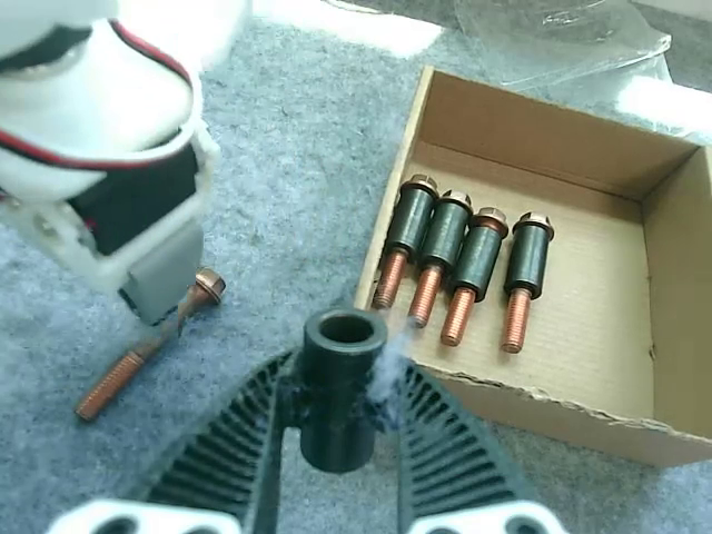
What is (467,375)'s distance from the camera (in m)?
0.178

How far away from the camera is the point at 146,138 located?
10.9 centimetres

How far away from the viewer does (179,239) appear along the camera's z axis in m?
0.134

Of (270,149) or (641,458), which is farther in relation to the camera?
(270,149)

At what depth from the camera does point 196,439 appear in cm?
8.6

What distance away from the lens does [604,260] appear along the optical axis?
0.270m

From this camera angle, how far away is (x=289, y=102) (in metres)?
0.296

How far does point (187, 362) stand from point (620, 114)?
308 mm

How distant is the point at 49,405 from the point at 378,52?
27.1 cm

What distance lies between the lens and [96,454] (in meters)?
0.190

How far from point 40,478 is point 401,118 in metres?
0.249

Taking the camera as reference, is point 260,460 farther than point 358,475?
No

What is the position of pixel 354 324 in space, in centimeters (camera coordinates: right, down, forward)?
(-0.3, 1.2, 10.9)

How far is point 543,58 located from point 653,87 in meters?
0.083

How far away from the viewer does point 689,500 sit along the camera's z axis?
0.216 metres

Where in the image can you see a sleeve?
(337, 340)

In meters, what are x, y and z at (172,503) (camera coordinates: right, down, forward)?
(-0.029, 0.035, 0.075)
